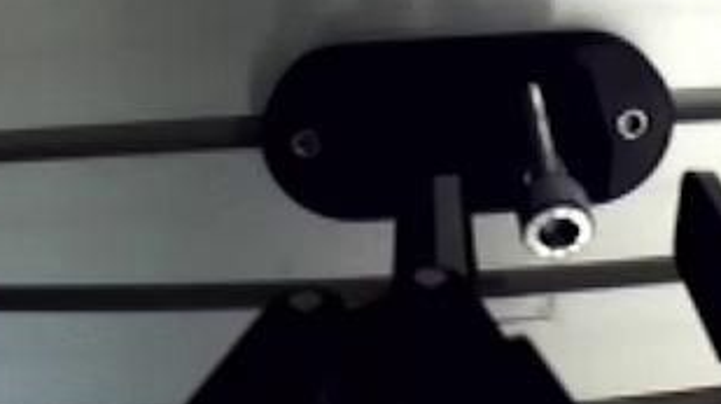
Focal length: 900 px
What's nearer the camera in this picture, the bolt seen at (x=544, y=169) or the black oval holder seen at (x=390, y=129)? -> I'd say the bolt.
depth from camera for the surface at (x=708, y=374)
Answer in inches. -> Its depth is about 10.3 inches.
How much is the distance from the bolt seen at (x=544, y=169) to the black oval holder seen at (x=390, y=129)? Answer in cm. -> That's roughly 4.5 centimeters.
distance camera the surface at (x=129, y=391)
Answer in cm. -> 27.4 centimeters or so.
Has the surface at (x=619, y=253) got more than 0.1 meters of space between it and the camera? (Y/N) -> Y.
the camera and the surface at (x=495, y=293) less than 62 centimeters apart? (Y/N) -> Y.
